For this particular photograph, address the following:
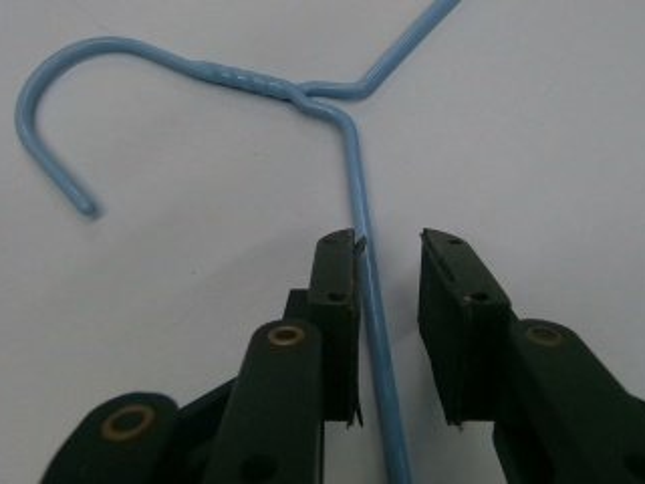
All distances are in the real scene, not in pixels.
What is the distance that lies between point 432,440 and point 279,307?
49 mm

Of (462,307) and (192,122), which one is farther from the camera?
(192,122)

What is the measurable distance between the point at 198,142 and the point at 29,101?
56mm

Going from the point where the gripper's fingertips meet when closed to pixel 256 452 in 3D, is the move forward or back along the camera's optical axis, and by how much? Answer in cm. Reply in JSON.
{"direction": "back", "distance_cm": 6.2}

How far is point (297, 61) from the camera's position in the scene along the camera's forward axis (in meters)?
0.14

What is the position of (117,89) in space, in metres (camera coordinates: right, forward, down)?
(-0.064, 0.141, -0.048)

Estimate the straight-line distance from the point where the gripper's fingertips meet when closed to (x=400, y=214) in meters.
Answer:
0.02

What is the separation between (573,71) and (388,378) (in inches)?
4.44

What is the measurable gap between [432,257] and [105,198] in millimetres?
95

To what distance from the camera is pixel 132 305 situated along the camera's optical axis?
0.382 feet

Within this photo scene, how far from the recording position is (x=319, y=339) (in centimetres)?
6.9

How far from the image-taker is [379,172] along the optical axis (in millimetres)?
127

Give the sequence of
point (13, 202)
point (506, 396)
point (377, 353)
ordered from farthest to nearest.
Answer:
1. point (13, 202)
2. point (377, 353)
3. point (506, 396)

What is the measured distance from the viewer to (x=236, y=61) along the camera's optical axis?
0.14 metres

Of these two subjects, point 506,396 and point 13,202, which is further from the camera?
point 13,202

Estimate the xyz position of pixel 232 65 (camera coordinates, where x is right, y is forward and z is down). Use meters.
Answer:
(-0.029, 0.142, -0.057)

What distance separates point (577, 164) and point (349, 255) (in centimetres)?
8.3

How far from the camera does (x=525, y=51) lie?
0.14 metres

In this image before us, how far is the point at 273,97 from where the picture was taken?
0.14 meters

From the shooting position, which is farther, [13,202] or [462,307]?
[13,202]

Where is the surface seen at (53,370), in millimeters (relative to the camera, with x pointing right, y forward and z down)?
(-67, 112, 32)

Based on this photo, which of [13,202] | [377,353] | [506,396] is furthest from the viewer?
[13,202]

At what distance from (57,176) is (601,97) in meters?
0.17

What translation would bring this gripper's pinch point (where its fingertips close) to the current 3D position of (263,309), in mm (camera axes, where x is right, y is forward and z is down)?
(-30, 2, 10)

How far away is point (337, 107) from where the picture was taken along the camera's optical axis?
13.2cm

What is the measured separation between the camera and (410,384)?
0.11 meters

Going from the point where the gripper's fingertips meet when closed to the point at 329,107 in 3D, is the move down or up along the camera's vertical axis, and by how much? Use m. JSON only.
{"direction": "up", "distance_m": 0.048}
